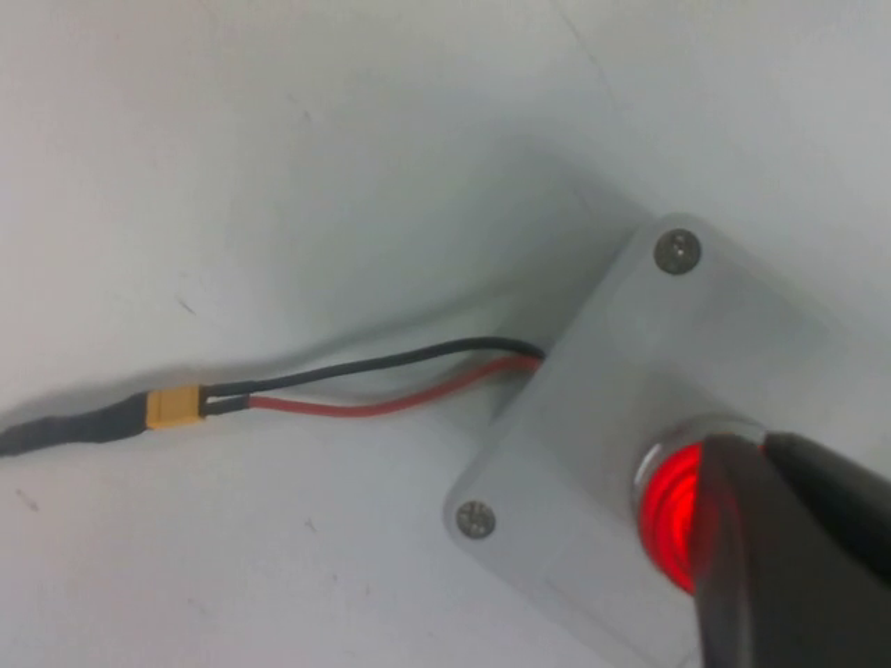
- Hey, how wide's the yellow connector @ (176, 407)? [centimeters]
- ~1.0 centimeters
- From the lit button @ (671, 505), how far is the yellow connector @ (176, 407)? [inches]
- ~5.6 inches
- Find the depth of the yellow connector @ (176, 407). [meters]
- ~0.224 meters
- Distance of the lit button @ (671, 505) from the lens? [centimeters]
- ~12.7 centimeters
